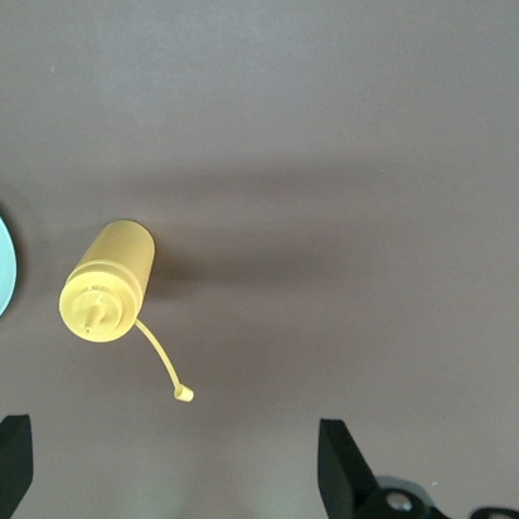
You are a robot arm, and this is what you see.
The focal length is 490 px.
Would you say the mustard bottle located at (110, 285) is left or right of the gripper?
That's left.
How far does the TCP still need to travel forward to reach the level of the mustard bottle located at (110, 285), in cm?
About 21.7 centimetres, forward only.
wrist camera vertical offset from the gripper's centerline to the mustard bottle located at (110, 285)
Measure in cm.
Shift 0.9 centimetres up to line up.
